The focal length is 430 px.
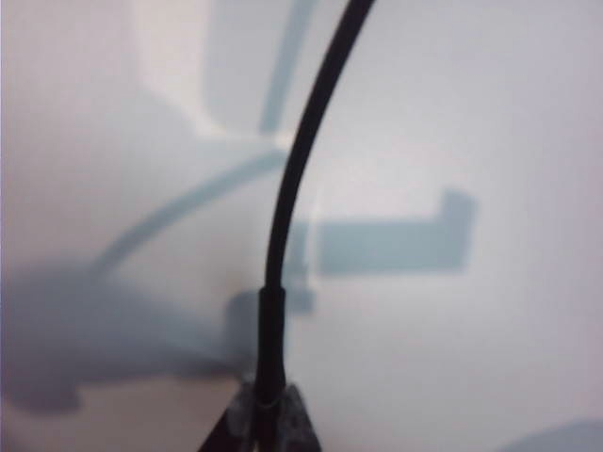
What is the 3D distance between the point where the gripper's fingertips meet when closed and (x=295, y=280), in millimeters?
26

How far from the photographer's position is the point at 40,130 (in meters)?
0.084

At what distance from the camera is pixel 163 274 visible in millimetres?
101

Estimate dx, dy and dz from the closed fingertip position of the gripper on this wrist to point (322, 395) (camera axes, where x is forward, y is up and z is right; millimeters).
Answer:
(27, -11, 13)

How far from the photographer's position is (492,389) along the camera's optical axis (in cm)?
12.8

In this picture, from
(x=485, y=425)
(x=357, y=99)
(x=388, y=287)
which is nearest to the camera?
(x=357, y=99)

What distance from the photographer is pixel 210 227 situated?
0.097 m

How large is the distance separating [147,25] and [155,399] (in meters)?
0.092

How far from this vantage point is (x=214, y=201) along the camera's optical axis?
9.5 cm

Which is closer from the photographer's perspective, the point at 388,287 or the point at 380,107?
the point at 380,107

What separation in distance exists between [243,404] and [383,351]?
4.7 cm

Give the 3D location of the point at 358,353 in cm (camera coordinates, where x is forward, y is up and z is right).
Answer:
(11.8, -3.5, 1.4)

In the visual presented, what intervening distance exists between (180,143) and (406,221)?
0.054m

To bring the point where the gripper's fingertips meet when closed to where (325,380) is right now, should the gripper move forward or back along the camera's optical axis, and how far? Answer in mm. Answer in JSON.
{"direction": "forward", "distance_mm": 25}

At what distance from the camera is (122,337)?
4.22 inches

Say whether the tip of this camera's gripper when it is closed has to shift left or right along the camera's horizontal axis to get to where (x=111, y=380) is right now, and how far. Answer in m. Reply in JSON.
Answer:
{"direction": "left", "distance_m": 0.042}

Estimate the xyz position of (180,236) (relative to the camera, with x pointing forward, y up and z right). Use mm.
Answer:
(98, -3, -29)

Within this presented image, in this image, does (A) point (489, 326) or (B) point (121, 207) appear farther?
(A) point (489, 326)

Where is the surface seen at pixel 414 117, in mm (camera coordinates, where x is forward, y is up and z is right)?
(91, 23, 23)

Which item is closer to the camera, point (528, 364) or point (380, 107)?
point (380, 107)

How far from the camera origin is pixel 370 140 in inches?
3.63

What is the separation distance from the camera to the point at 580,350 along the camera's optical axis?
0.125m

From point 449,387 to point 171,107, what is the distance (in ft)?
0.351

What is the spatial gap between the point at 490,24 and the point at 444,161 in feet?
0.093

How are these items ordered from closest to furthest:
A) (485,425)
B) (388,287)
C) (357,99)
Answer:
(357,99), (388,287), (485,425)

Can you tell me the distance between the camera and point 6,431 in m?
0.116

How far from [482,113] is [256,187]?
0.051 meters
